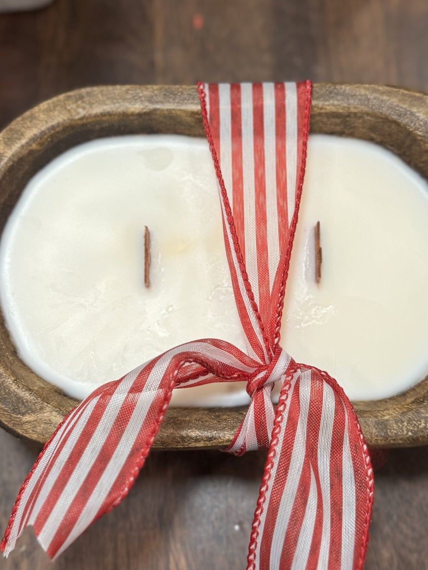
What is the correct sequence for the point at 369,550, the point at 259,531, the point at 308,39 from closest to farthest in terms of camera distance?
1. the point at 259,531
2. the point at 369,550
3. the point at 308,39

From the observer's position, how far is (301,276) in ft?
1.29

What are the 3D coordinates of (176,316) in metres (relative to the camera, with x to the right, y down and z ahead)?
(-0.02, 0.02, 0.39)

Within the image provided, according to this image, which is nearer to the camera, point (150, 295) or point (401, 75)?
point (150, 295)

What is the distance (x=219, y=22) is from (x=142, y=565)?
33cm

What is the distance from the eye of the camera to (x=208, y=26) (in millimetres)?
510

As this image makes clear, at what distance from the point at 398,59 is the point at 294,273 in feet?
0.64

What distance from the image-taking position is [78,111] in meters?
0.39

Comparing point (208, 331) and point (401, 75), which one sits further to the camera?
point (401, 75)

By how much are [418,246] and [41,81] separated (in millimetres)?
259

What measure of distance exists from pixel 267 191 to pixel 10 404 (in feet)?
0.51

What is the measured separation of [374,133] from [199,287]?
0.38 feet

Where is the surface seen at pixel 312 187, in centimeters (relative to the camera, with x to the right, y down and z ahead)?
(5, -5, 40)

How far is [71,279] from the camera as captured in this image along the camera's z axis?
0.39 m

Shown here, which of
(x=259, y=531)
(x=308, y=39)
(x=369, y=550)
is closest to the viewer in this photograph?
(x=259, y=531)

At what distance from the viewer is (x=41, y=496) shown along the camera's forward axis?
13.8 inches

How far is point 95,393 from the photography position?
0.36 metres

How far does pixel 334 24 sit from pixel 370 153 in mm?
149

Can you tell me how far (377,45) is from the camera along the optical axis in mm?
508

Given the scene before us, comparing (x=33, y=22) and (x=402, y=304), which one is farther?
(x=33, y=22)

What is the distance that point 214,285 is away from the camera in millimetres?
395

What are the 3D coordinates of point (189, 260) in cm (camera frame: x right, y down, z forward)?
(-1, -1, 40)

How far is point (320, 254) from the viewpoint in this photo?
1.28 ft
